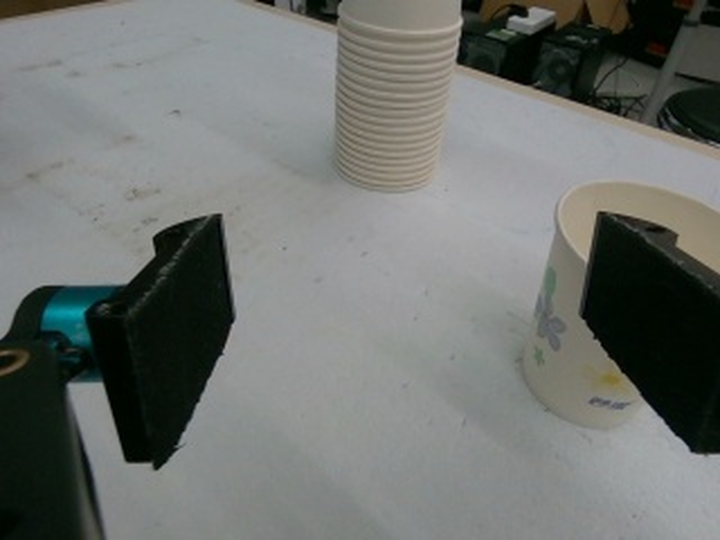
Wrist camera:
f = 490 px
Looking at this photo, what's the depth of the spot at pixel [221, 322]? 10.4 cm
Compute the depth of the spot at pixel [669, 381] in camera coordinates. 8.1 cm
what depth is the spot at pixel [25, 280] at 24.6 cm
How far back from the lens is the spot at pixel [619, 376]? 16.9 cm
